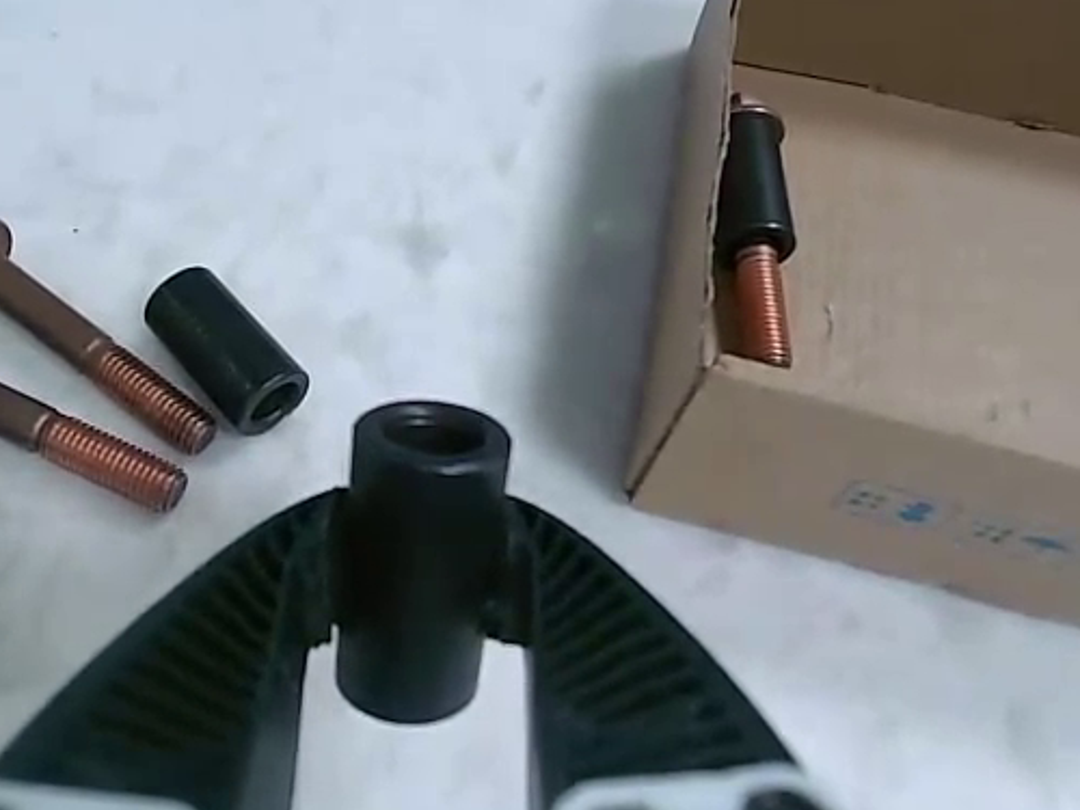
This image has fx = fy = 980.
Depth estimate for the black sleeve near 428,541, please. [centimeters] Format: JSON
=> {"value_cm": 11.3}
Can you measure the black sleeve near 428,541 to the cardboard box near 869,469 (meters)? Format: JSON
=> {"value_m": 0.074}
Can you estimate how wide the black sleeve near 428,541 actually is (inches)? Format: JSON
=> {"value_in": 0.9}
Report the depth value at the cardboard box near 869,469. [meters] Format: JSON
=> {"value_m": 0.147}
